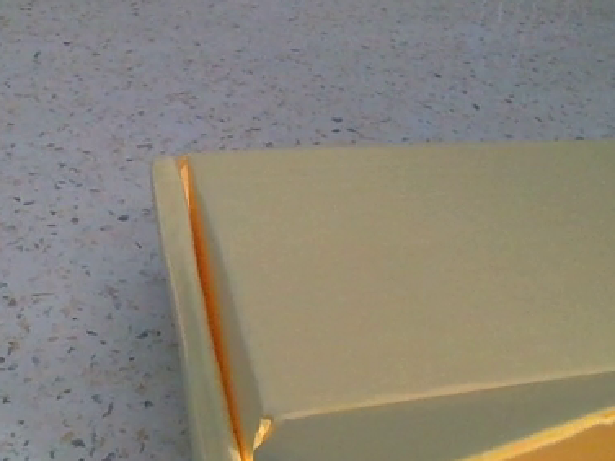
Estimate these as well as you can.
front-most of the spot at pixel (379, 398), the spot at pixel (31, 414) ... spot at pixel (379, 398)
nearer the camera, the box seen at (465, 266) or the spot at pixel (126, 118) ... box seen at (465, 266)
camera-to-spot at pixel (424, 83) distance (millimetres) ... 318
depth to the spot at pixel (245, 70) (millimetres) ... 302
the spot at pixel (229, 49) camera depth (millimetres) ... 319
